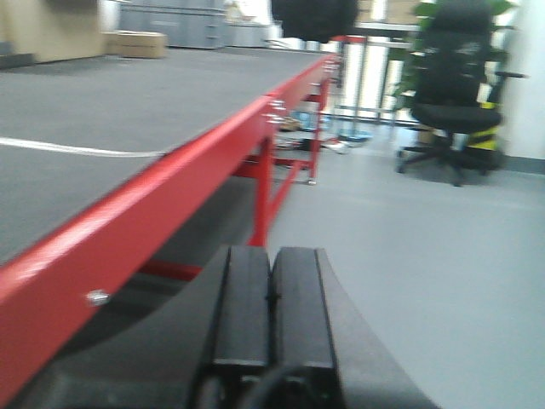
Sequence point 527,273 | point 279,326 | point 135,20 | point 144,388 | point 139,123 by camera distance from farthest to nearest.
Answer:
point 135,20 → point 527,273 → point 139,123 → point 279,326 → point 144,388

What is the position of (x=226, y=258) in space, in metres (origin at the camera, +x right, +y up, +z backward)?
(-0.010, -0.021, -0.116)

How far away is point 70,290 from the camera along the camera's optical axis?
1.310 feet

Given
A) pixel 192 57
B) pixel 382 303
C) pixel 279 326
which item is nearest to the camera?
pixel 279 326

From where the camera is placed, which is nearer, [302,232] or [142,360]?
[142,360]

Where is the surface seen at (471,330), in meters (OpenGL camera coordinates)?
(0.698, -0.494, -1.412)

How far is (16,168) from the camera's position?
584 mm

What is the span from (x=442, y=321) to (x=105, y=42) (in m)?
1.825

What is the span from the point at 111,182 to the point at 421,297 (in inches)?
53.98

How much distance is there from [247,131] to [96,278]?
0.565 m

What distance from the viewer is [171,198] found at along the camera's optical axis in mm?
600

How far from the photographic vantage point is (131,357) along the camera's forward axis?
2.76 inches

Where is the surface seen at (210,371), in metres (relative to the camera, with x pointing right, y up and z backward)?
(-0.010, -0.035, -0.079)

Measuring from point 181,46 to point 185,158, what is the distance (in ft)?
6.892

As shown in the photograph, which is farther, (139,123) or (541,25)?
(541,25)

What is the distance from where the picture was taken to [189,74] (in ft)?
4.984

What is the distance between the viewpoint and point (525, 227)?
2.195 meters

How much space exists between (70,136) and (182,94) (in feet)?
1.463

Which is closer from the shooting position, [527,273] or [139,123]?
[139,123]

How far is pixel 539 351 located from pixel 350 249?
0.781 meters

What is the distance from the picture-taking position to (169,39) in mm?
2548

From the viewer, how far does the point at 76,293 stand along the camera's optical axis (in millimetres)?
408

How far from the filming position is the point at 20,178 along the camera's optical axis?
0.547m
